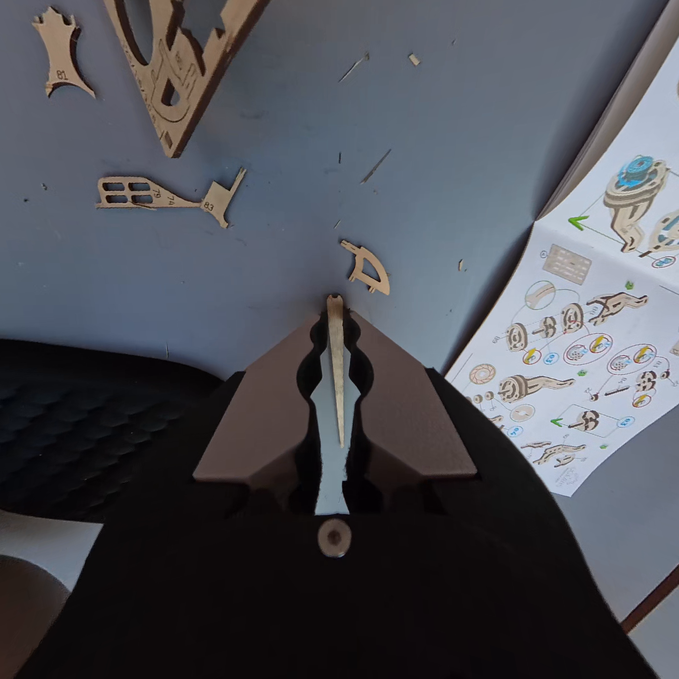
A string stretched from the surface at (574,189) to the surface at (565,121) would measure 0.03 m.
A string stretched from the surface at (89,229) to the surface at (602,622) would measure 0.21 m.
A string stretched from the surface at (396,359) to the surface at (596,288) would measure 0.12 m.
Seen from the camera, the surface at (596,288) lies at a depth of 0.15 m.
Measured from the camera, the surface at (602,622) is 0.04 m away.
